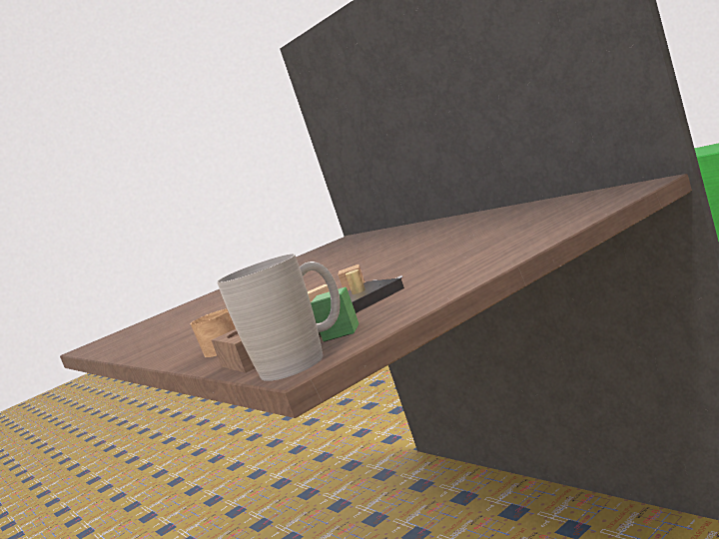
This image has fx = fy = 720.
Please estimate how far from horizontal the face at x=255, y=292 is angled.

89 degrees

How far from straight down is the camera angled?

81 degrees

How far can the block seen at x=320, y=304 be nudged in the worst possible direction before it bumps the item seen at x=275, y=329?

2 cm

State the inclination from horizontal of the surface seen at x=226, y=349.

90 degrees

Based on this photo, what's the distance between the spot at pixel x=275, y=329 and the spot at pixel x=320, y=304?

11 cm

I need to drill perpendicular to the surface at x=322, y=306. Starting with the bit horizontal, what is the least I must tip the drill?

1 degree

